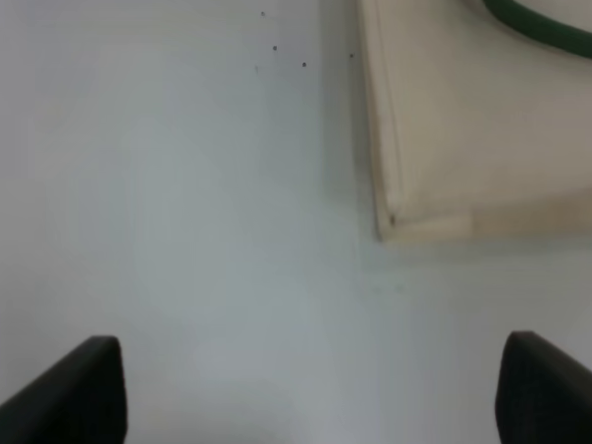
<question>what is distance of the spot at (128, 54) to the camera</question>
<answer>428 mm</answer>
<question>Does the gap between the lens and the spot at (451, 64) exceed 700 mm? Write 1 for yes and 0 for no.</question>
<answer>0</answer>
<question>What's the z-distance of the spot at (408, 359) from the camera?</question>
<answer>388 mm</answer>
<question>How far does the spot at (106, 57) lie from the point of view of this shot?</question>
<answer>428 mm</answer>
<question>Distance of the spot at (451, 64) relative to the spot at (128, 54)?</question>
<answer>221 mm</answer>
